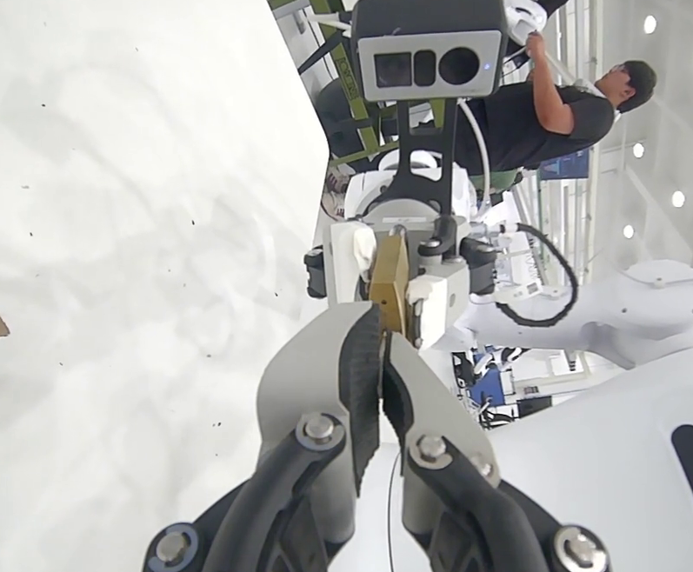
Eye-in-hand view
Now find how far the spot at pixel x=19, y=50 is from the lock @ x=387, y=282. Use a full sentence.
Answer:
In the real scene, the lock @ x=387, y=282 and the spot at pixel x=19, y=50 are separated by 9.6 in, point to point.
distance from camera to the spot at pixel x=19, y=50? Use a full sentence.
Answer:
The camera is separated from the spot at pixel x=19, y=50 by 9.3 in.
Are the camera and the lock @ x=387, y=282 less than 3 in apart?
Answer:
no
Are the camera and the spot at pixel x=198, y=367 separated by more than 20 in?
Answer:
no
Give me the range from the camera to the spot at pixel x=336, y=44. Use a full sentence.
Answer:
From the viewpoint of this photo, the spot at pixel x=336, y=44 is 64.4 in away.
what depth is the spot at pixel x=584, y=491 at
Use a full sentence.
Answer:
The spot at pixel x=584, y=491 appears at a camera distance of 12.4 in.
